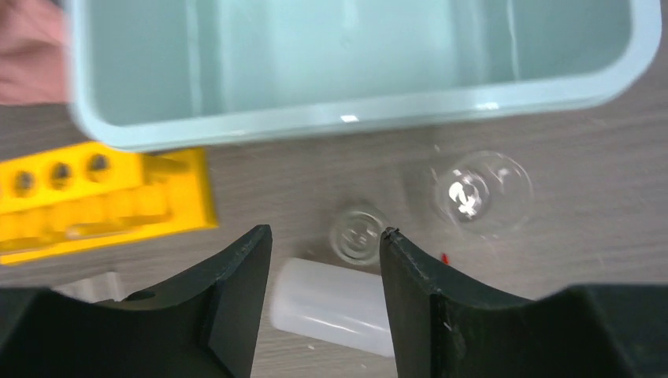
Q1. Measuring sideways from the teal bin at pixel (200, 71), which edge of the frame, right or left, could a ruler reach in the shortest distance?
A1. Left.

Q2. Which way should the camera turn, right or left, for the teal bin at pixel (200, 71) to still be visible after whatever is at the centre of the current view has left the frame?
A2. Left.

